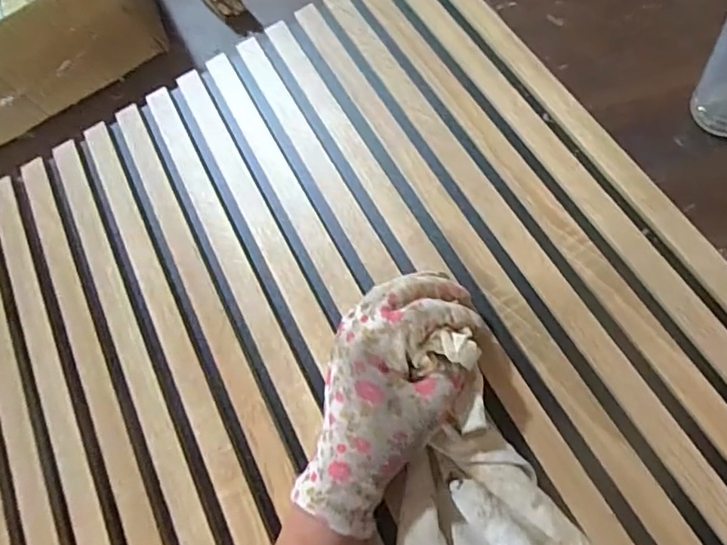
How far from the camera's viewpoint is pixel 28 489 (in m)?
0.420

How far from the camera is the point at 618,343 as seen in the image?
1.128 feet

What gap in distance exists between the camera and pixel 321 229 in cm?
43.0

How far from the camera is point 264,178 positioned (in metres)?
0.457

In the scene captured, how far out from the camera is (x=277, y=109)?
47.5cm

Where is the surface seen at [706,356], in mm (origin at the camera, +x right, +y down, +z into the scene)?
(215, 53, 327)

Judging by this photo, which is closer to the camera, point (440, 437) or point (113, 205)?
point (440, 437)

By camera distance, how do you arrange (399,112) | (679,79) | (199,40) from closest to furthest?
(399,112)
(679,79)
(199,40)

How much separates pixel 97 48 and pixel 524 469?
0.600m

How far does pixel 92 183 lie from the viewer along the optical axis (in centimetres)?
49.4

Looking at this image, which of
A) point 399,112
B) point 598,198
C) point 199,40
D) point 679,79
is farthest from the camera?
point 199,40

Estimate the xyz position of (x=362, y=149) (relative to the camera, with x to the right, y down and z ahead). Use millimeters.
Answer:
(1, -100, 443)

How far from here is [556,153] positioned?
1.288ft

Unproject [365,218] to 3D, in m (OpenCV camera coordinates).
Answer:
(0.003, -0.042, 0.422)

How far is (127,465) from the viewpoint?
0.412 m

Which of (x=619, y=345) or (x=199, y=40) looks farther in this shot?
(x=199, y=40)

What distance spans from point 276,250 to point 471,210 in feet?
0.491

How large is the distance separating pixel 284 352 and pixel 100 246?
182 millimetres

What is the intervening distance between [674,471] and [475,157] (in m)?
0.247

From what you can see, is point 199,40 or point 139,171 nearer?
point 139,171

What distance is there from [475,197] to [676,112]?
0.807 feet

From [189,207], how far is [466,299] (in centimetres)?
24.1

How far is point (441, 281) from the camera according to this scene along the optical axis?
0.355 meters
